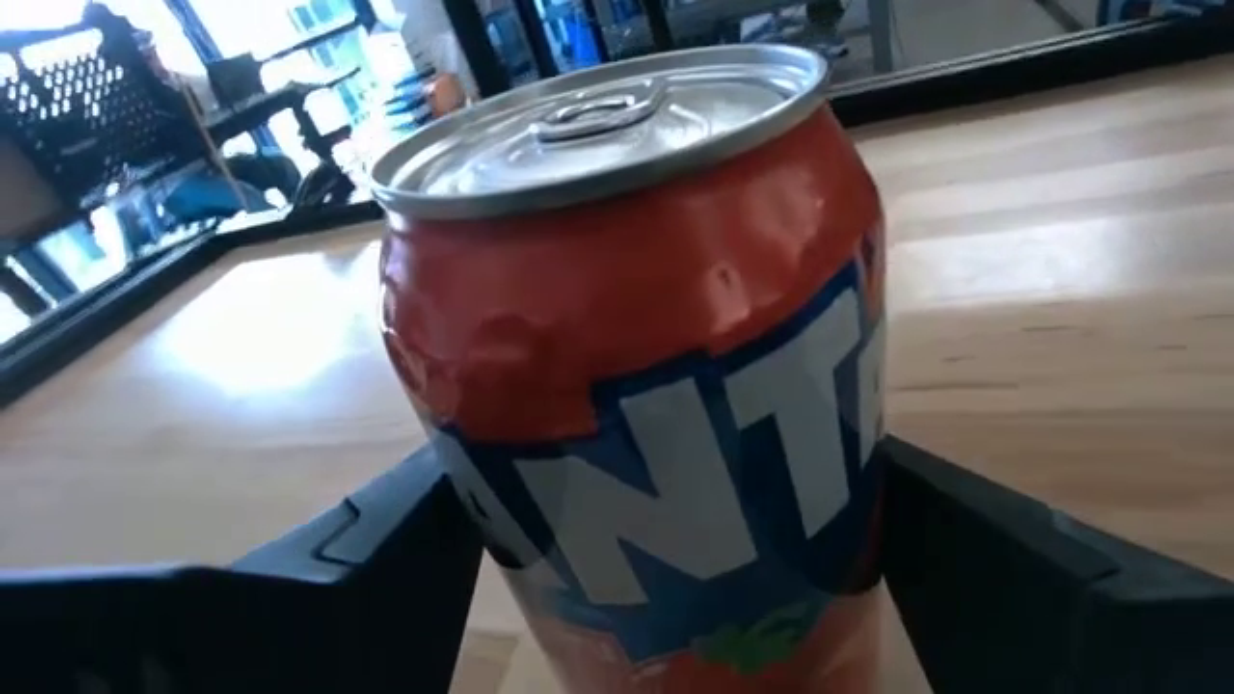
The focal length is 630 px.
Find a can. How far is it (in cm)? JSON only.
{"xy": [631, 251], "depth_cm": 5.8}
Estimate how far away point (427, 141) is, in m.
0.081
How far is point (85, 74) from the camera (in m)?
1.803
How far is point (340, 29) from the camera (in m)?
4.386
